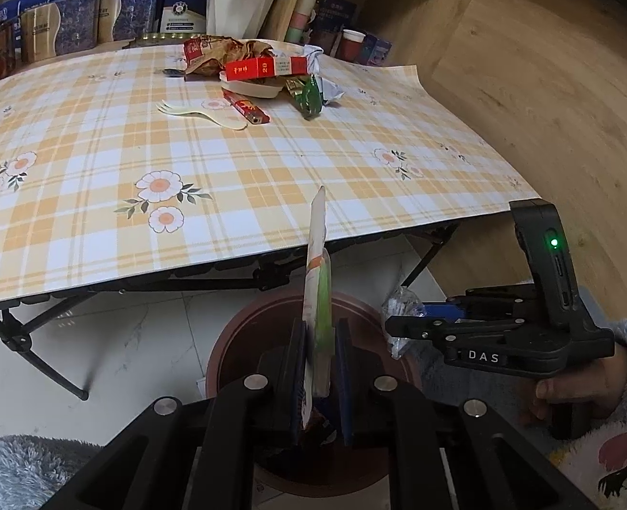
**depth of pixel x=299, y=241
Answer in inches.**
~8.6 inches

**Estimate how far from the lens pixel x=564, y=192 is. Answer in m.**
~0.526 metres

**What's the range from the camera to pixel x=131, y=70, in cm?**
~33.7 centimetres

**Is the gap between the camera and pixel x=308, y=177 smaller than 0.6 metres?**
Yep

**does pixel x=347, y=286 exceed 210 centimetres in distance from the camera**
Nope

